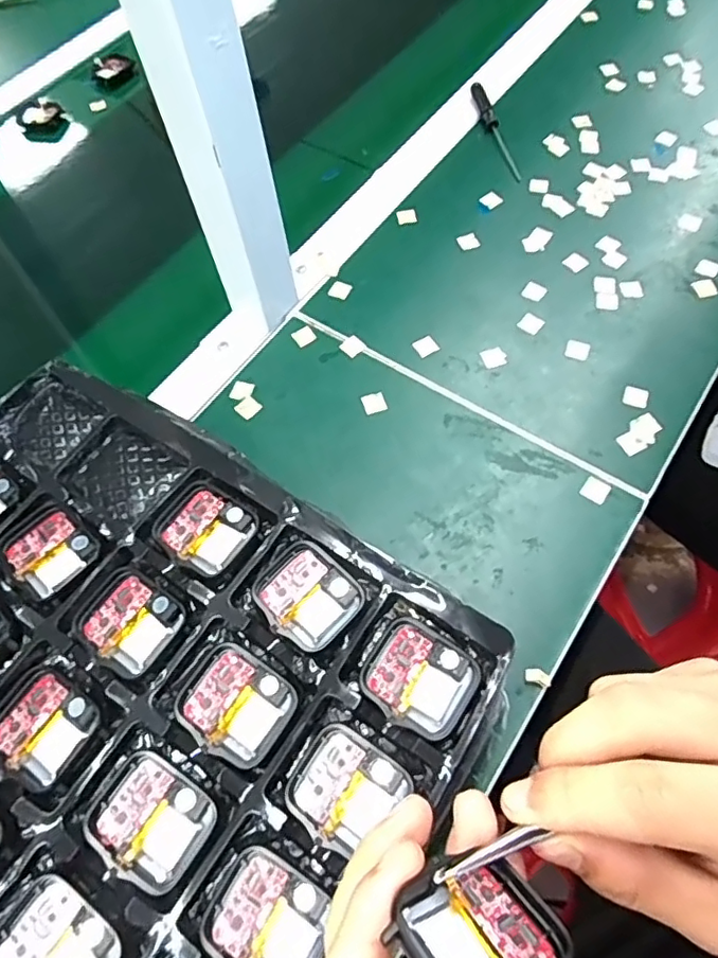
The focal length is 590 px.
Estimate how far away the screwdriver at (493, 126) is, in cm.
55.8
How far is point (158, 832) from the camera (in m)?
0.221
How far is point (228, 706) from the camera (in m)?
0.236
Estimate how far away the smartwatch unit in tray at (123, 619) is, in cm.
25.4
